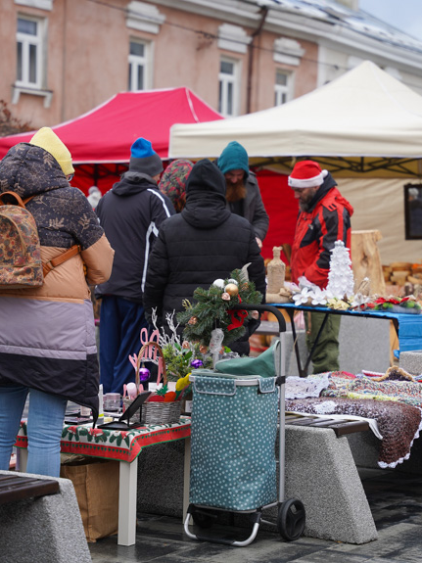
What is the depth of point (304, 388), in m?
6.027
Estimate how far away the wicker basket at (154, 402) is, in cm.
502.3
